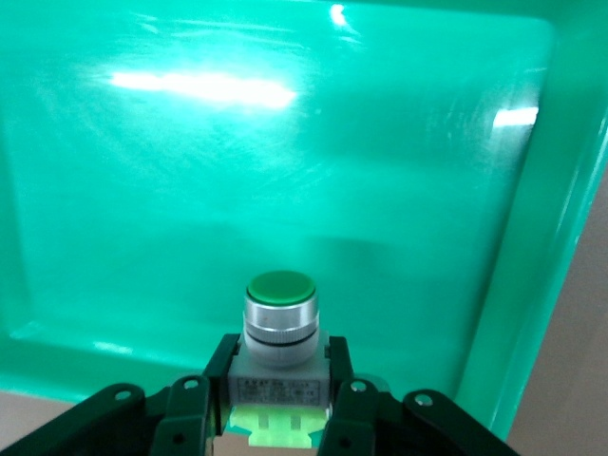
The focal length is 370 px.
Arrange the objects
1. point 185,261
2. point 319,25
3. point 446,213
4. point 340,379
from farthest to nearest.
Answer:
point 185,261 > point 446,213 > point 319,25 > point 340,379

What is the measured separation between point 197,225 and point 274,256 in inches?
1.79

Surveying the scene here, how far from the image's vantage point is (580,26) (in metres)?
0.14

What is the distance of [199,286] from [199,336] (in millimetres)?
36

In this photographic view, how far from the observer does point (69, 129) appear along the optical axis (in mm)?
194

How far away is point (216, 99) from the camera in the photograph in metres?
0.18

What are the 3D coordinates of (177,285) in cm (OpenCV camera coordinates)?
(-7.7, 3.1, 21.7)

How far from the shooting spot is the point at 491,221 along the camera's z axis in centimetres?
18.4

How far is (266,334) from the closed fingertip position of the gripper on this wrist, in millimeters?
48

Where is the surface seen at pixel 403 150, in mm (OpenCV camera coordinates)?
(47, -39, 178)

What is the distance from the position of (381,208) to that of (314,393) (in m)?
0.10

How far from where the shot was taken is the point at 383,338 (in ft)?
0.70

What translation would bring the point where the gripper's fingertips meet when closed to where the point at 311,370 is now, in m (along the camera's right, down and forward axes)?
(0.012, -0.014, -0.036)

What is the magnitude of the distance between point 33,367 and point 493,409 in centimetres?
27.8

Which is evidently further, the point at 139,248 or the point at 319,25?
the point at 139,248

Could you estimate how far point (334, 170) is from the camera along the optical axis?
0.605 ft

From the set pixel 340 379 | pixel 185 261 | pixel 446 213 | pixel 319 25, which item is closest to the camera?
pixel 340 379

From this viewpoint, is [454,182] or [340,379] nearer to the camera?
[340,379]

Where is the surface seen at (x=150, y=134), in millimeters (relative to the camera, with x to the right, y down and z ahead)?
(-81, -51, 190)

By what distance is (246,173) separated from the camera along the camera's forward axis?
0.19 meters

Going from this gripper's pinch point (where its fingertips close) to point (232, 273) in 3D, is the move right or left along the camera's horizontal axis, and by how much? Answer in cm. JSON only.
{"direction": "left", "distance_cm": 3.2}

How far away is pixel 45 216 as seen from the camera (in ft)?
0.70

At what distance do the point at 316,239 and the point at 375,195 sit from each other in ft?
0.13

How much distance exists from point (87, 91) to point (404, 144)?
16.2 cm

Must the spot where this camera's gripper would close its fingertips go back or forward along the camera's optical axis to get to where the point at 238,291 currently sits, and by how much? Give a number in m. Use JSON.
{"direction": "forward", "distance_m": 0.048}

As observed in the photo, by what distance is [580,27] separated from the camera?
0.476ft

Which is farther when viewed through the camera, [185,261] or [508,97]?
[185,261]
